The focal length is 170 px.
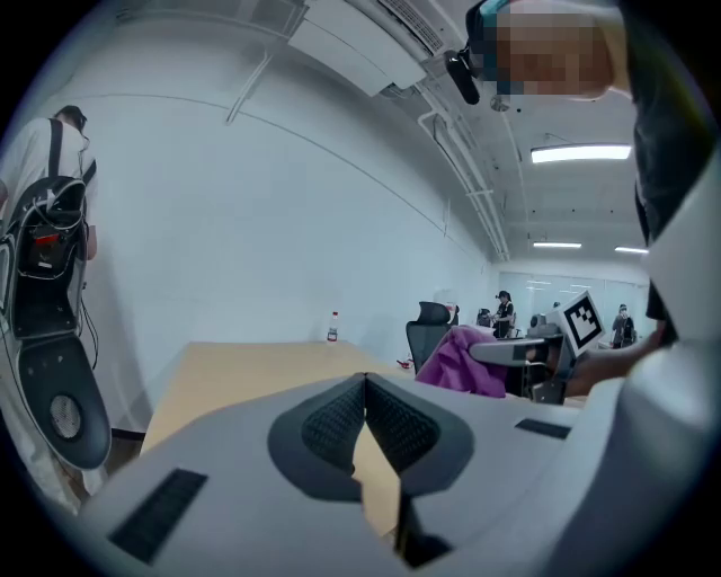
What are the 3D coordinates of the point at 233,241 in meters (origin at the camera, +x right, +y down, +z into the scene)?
(-0.709, -0.258, 0.813)

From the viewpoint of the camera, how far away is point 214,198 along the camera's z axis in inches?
27.93

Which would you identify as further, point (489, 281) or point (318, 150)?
point (489, 281)

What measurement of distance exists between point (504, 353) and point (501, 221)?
4.077 meters

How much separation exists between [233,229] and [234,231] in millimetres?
15

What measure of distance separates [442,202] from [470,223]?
4.421 ft

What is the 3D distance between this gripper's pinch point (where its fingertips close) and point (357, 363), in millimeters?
888

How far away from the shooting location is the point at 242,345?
0.843m

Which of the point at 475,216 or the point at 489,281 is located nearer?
the point at 475,216

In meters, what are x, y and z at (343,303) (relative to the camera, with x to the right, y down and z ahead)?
(-0.129, 0.128, 1.314)

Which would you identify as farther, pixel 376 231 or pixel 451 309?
pixel 451 309

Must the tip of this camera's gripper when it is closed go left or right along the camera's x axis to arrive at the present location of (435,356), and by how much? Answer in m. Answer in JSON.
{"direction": "right", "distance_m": 0.106}

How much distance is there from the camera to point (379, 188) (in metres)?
1.448

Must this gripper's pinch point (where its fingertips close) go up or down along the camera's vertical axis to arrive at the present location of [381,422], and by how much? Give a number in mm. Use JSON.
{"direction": "down", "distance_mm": 24}

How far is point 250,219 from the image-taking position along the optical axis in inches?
33.68

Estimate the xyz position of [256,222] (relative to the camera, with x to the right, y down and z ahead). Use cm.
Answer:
(-60.9, -38.4, 87.7)

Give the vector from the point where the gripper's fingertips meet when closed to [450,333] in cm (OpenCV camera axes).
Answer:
(12.4, 1.3, 11.7)

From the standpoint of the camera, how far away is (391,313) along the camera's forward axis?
66.64 inches

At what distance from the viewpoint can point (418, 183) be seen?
72.12 inches

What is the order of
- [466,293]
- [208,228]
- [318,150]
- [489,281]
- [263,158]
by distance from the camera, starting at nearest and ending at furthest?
1. [208,228]
2. [263,158]
3. [318,150]
4. [466,293]
5. [489,281]

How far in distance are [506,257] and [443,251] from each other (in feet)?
10.817

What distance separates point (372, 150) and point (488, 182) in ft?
6.154

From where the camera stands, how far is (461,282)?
2.843 m

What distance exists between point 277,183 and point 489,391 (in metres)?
1.298

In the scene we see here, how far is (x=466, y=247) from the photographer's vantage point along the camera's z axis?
2940 mm

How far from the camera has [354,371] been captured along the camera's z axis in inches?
31.74

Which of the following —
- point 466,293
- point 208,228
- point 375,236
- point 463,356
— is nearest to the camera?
point 463,356
